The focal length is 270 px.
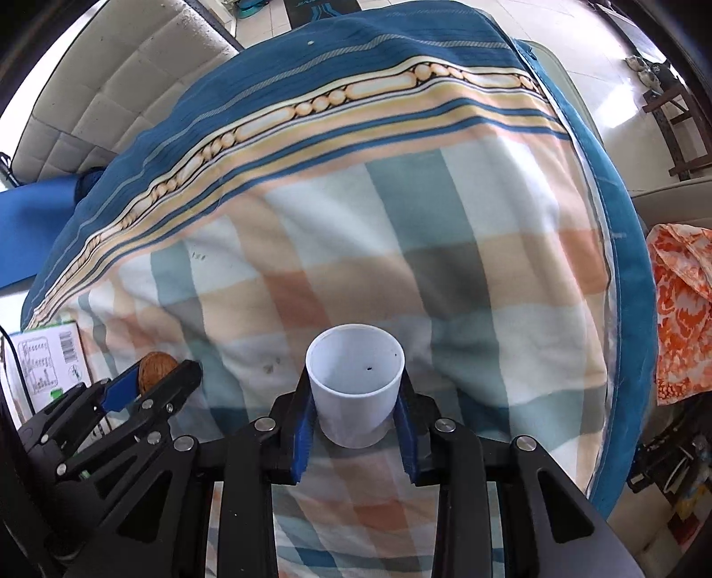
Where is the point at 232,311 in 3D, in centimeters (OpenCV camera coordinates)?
(-6.2, 0.4, 13.1)

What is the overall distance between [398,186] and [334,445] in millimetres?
133

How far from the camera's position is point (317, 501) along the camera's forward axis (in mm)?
150

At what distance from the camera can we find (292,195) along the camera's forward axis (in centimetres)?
10.6

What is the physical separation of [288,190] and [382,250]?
0.05 metres

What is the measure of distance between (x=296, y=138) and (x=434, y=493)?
0.20 m

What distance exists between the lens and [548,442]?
0.10 metres

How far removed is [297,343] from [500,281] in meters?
0.09

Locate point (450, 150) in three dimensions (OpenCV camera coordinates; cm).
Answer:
(3.6, -5.6, 8.6)

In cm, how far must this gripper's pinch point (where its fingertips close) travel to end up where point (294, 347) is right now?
3.3

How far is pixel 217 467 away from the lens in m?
0.06

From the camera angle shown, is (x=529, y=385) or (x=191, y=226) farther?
(x=191, y=226)

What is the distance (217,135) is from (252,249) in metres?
0.06

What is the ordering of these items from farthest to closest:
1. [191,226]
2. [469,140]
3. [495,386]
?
[191,226], [495,386], [469,140]

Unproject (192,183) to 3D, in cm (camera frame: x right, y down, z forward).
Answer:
(-8.5, -6.3, 11.7)

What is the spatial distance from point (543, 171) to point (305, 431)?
13.0cm

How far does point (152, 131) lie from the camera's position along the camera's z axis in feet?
0.41

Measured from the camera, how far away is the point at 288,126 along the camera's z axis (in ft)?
0.32

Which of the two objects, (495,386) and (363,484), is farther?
(363,484)

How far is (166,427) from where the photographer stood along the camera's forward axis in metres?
0.10

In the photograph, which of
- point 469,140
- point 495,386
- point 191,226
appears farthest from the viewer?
point 191,226

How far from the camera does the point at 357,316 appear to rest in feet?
0.38

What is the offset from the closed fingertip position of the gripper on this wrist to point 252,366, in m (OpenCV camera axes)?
(-0.055, -0.002, 0.010)

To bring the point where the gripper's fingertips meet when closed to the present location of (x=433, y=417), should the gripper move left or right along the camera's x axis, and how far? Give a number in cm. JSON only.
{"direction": "right", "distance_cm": 2.6}

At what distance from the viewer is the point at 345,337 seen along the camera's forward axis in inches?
4.09

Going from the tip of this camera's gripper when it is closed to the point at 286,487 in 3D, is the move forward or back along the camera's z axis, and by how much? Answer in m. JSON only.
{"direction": "forward", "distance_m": 0.023}

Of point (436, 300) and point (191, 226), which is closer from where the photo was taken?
point (436, 300)
